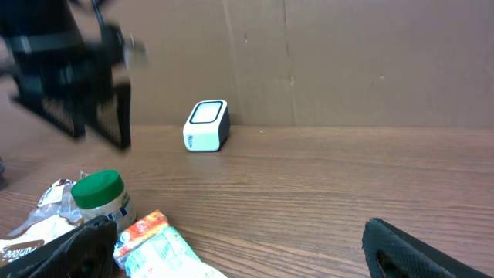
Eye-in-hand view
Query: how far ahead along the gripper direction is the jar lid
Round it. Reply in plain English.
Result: About 21 cm along the axis.
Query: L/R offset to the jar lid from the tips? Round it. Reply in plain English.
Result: 20 cm to the left, roughly.
